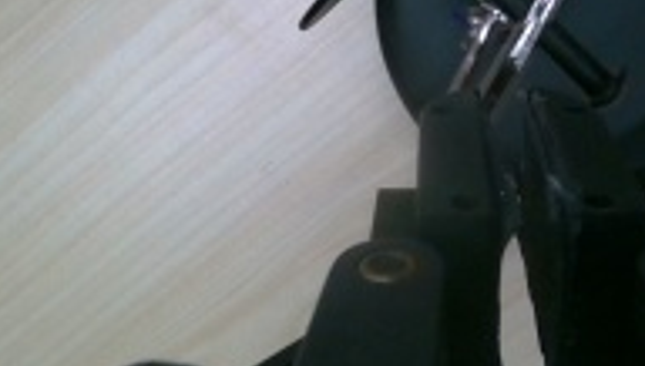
<question>How far into the scene is the spot at [95, 219], counting from the camera?</question>
<answer>Roughly 13.1 inches</answer>
<question>Which one's further back, the spot at [92, 287] or the spot at [599, 280]?</question>
<answer>The spot at [92, 287]</answer>
<question>How far apart, point to point, are the spot at [599, 280] and the spot at [92, 287]?</question>
<answer>Roughly 11.6 inches</answer>
<question>In terms of distance to the camera, which is greater: the spot at [112, 364] or the spot at [391, 179]?</question>
<answer>The spot at [112, 364]</answer>
<question>Depth to the spot at [176, 307], please.</question>
<answer>Roughly 13.3 inches</answer>
<question>Camera distance of the spot at [240, 246]?</question>
<answer>Roughly 12.8 inches</answer>
<question>Tell me the distance between the spot at [95, 219] and the spot at [112, 364].</question>
<answer>Roughly 2.6 inches</answer>
